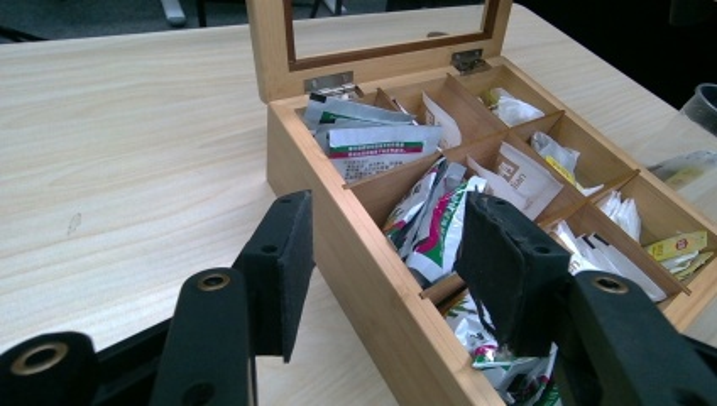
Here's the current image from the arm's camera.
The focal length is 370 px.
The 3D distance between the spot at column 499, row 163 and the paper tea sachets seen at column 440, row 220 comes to 8.7 cm.
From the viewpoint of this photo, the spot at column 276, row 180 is 26.5 cm away.
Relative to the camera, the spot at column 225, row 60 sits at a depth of 37.2 cm.
